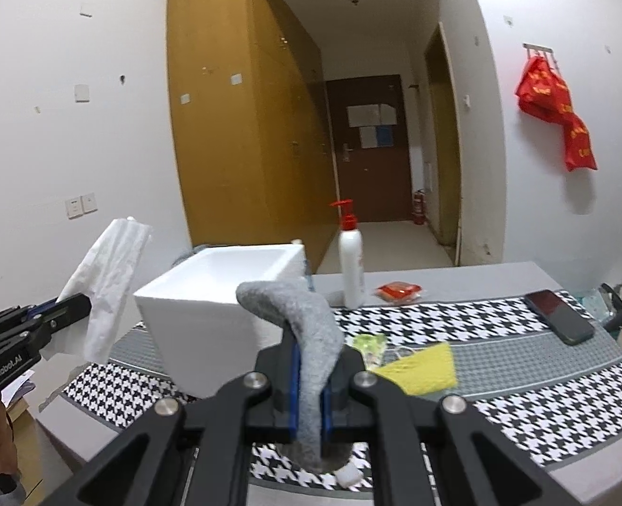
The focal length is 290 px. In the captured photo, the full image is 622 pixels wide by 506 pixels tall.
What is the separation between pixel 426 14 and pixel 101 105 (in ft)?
8.75

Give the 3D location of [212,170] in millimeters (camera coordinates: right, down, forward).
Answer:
(-578, -488, 1591)

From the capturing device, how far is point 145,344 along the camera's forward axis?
479mm

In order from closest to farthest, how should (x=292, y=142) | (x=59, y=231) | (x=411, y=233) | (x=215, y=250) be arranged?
(x=215, y=250)
(x=59, y=231)
(x=292, y=142)
(x=411, y=233)

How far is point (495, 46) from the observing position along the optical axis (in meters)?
0.93

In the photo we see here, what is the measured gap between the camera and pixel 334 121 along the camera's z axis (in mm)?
3696

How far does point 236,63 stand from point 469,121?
4.900ft

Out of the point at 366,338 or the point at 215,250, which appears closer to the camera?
the point at 366,338

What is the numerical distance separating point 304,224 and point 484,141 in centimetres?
147.2

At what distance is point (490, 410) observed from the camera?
0.838 ft

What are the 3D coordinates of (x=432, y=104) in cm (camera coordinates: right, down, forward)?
(121.4, -147.7, 243.5)

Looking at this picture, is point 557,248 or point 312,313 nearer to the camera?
point 312,313

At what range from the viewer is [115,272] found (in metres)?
0.18

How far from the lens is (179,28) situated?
4.259ft

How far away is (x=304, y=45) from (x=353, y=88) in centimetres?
118.4

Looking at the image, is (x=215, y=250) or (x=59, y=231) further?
(x=59, y=231)

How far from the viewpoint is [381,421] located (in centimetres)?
6.2

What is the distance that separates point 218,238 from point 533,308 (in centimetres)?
167.4

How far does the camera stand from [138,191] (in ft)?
4.32

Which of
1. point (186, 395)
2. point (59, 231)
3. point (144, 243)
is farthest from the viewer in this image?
point (59, 231)

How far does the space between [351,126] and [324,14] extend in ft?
5.39

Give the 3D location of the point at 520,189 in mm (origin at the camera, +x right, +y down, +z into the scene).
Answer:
(1047, -310, 1147)

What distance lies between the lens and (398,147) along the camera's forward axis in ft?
11.90
